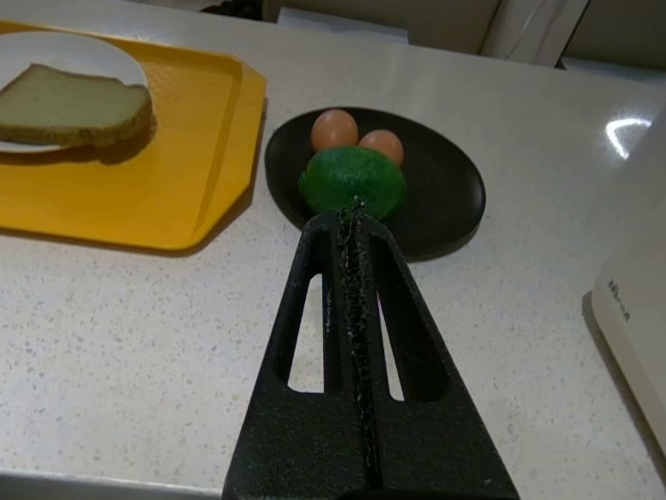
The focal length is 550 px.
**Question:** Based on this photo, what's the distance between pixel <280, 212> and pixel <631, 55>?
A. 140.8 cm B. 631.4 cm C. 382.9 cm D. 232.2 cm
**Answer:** D

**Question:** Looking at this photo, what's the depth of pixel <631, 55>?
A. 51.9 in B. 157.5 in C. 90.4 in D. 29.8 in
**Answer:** C

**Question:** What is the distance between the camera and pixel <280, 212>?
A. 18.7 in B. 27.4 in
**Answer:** A

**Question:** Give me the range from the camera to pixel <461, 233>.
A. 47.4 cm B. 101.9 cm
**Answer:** A

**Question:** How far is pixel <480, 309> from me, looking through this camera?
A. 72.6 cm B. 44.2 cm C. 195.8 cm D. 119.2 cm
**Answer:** B

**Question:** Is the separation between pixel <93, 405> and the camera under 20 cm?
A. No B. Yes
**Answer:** A

